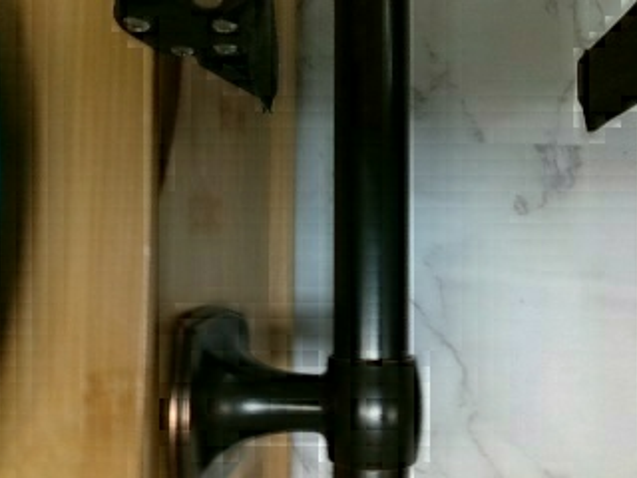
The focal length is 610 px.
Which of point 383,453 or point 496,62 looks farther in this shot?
point 496,62

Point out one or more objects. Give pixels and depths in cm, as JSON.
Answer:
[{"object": "long black bar handle", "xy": [371, 200], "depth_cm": 16.9}]

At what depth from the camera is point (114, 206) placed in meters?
0.14

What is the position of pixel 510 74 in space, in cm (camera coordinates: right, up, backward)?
(7.6, 6.5, -24.6)

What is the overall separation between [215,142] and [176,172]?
3.2 centimetres

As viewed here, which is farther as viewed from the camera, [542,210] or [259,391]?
[542,210]

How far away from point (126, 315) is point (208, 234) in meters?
0.05

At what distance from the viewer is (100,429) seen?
0.14 meters

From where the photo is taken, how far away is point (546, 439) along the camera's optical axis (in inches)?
9.39

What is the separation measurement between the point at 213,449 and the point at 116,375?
40 millimetres

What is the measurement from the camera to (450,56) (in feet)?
0.83

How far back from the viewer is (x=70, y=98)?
0.14 meters

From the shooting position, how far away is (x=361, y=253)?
168 millimetres

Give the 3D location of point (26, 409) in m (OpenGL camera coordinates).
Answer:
(-0.067, -0.039, -0.141)

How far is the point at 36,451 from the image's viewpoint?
0.460ft

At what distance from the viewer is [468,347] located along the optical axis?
24.6cm

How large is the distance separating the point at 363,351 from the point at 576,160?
0.425 feet

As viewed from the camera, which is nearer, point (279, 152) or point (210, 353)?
point (210, 353)
